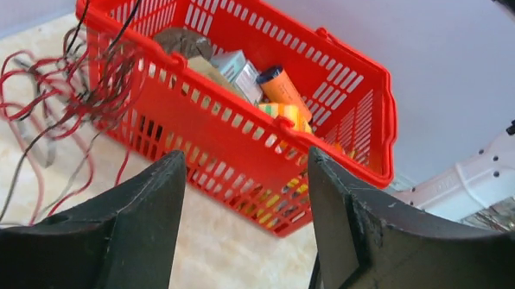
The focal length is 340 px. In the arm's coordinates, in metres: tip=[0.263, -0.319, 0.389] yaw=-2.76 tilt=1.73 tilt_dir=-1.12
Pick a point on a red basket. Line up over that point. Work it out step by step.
Red basket: at (243, 168)
Where the gripper would land: below the picture
Error right in the picture: about 0.088 m
Error up in the picture: about 0.217 m
Picture right, in the arm's axes = (cos(yaw), sin(yaw)) = (cos(-2.76), sin(-2.76)) = (-0.928, -0.372)
Picture up, in the arm's axes = (-sin(yaw), cos(yaw)) = (0.372, -0.928)
Move = error right * picture right + error up * picture up = 0.088 * (-0.928, -0.372) + 0.217 * (0.372, -0.928) = (-0.001, -0.234) m
Goal = tip + move = (0.263, -0.319) + (-0.001, -0.234) = (0.262, -0.553) m
Distance to move = sqrt((-0.001)^2 + (-0.234)^2) = 0.234 m
Lined up already (within 0.02 m)? 0.234 >= 0.02, so no
